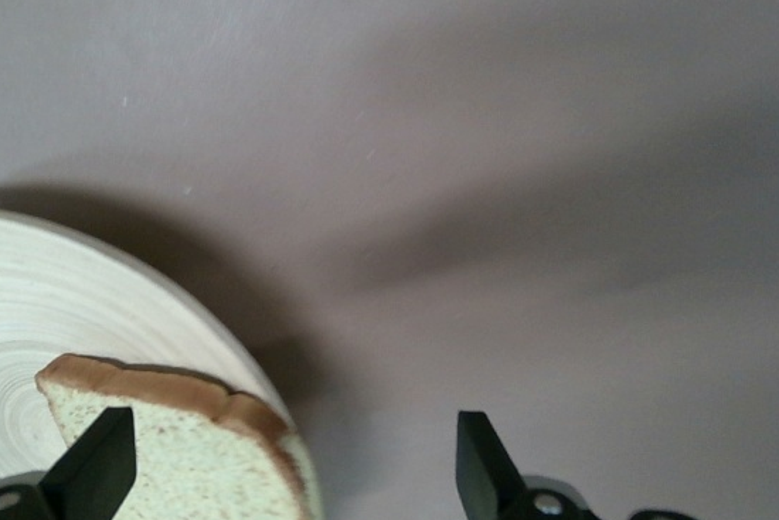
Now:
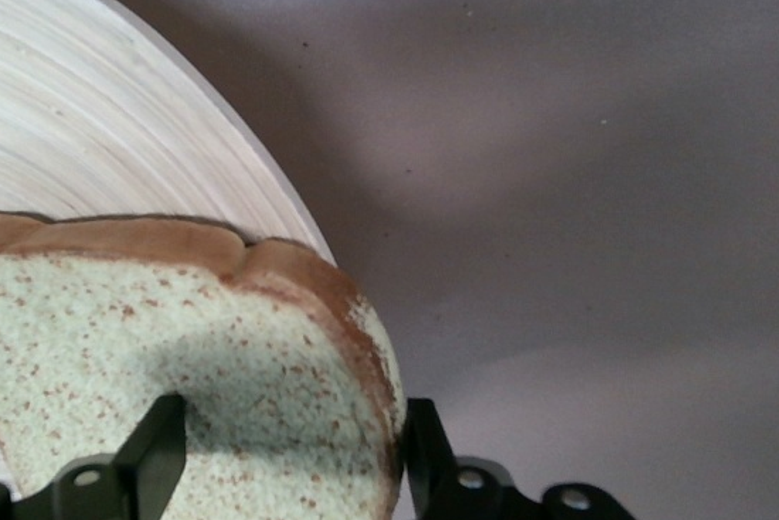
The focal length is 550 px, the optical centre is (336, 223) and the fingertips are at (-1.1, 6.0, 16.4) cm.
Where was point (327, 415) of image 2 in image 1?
[269, 496]
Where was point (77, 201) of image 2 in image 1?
[137, 357]
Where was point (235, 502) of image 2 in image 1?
out of view
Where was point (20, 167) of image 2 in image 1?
[108, 337]
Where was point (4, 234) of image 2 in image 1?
[96, 378]
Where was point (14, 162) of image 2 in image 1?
[105, 334]
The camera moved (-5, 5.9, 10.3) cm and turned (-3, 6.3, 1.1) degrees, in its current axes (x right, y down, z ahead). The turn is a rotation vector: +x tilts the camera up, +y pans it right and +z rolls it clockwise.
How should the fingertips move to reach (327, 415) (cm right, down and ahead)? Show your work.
In image 1: (269, 496)
Lens distortion: small
Corrected for the turn = (269, 496) rotated by (3, -6.3, -1.1) degrees = (214, 468)
Parallax in x = 214 − 327 = -113 px
Pixels from centre = 214 − 336 = -122 px
Depth = (focal length × move right − pixels from centre × move ahead) ÷ parallax = (550 × (-5) − (-122) × 10.3) ÷ (-113) = (-2750 − (-1256.6)) ÷ (-113) = -1493.4 ÷ (-113) = 13.2 cm
Right of the camera = (x − centre x) × depth ÷ focal length = (327 − 336) × 13.2 ÷ 550 = -0.2 cm
Down from the camera = (y − centre y) × depth ÷ focal length = (415 − 223) × 13.2 ÷ 550 = 4.6 cm
Offset = (right, down, depth) − fingertips = (-0.2, 4.6, 13.2) − (-1.1, 6.0, 16.4) = (0.9, -1.4, -3.2) cm
Between the fingers? maybe
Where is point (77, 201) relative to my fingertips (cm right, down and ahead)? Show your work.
In image 1: (137, 357)
Lens distortion: small
Corrected for the turn = (137, 357) rotated by (3, -6.3, -1.1) degrees = (71, 337)
Parallax in y = 337 − 201 = 136 px
Pixels from centre = 337 − 223 = 114 px
Depth = (focal length × move down − pixels from centre × move ahead) ÷ parallax = (550 × 5.9 − 114 × 10.3) ÷ 136 = (3245 − 1174.2) ÷ 136 = 2070.8 ÷ 136 = 15.2 cm
Right of the camera = (x − centre x) × depth ÷ focal length = (77 − 336) × 15.2 ÷ 550 = -7.2 cm
Down from the camera = (y − centre y) × depth ÷ focal length = (201 − 223) × 15.2 ÷ 550 = -0.6 cm
Offset = (right, down, depth) − fingertips = (-7.2, -0.6, 15.2) − (-1.1, 6.0, 16.4) = (-6.1, -6.6, -1.2) cm
Between the fingers? no
